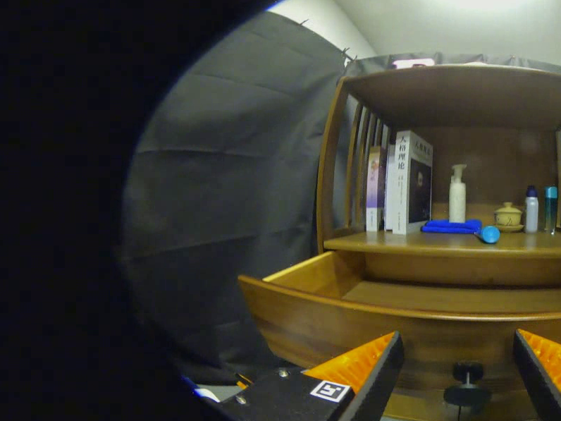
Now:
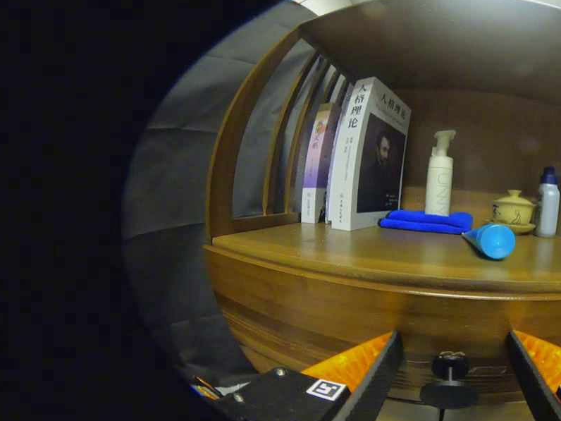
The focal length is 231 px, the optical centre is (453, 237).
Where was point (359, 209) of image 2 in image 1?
[410, 221]
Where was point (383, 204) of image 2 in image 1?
[421, 216]
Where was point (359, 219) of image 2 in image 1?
[409, 227]
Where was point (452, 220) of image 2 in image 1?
[468, 225]
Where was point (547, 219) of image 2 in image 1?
[530, 221]
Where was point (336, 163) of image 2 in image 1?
[390, 191]
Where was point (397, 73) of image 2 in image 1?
[420, 118]
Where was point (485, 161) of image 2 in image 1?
[488, 181]
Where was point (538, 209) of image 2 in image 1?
[524, 215]
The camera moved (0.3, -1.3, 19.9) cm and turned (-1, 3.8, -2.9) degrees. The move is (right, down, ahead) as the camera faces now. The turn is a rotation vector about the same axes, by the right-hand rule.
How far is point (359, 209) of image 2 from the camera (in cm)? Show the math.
Match in image 1: (410, 221)
Lens distortion: too large to triangulate
Depth ≈ 29.5 cm
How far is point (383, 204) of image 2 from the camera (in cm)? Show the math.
Match in image 1: (421, 216)
Lens distortion: too large to triangulate
Depth ≈ 35.9 cm
